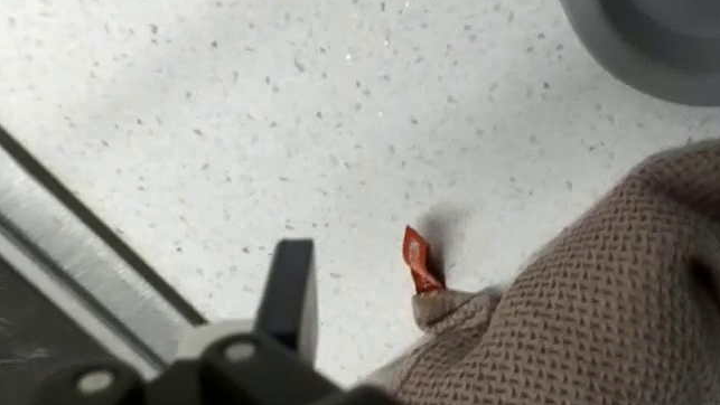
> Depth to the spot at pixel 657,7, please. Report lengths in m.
approx. 0.272m
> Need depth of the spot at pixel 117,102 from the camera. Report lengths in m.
approx. 0.306m
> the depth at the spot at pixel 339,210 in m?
approx. 0.323m
